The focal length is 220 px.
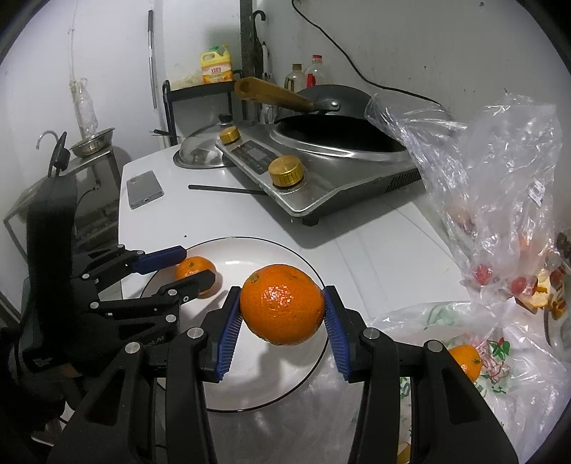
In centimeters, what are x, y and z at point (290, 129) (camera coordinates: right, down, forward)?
(1.6, -19.2, 37.6)

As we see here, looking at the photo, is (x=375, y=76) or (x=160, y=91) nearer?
(x=375, y=76)

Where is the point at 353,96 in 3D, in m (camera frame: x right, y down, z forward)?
(0.149, -0.287, 0.378)

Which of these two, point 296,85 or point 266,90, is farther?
point 296,85

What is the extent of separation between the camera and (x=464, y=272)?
22.0 cm

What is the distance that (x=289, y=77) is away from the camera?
0.65m

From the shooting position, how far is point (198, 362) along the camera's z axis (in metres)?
0.06

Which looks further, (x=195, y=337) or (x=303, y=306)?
(x=303, y=306)

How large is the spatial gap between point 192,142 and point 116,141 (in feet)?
3.38

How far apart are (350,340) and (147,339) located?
108 mm

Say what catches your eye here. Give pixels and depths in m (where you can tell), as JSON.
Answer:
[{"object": "white plate", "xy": [249, 393], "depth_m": 0.129}, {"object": "large orange", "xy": [281, 302], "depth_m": 0.099}, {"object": "printed bag", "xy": [500, 364]}]

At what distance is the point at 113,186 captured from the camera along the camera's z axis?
120.6cm

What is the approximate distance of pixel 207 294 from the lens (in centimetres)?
20.9

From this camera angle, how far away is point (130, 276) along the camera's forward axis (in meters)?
0.23

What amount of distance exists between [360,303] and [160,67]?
1.53 m

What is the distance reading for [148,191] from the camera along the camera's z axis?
393mm

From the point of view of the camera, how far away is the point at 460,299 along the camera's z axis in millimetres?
195

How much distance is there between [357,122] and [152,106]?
1.28 meters
